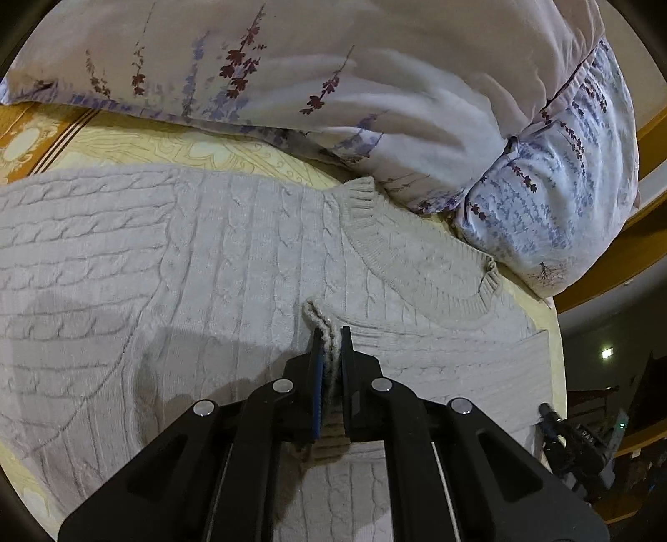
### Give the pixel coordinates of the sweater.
column 234, row 267

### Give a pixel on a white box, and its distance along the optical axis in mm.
Not in the image

